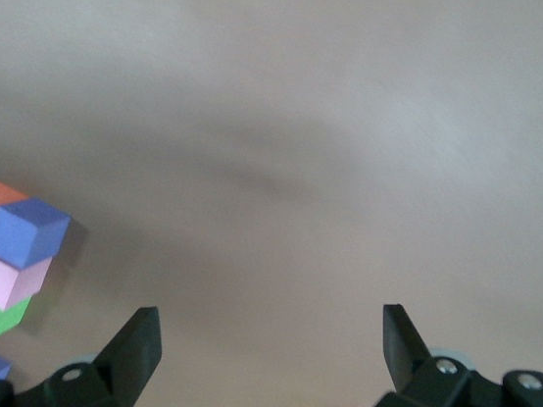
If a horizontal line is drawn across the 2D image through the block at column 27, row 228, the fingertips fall below it.
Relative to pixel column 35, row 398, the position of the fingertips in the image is higher.
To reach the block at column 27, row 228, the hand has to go left.
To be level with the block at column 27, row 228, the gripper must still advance 12 in.
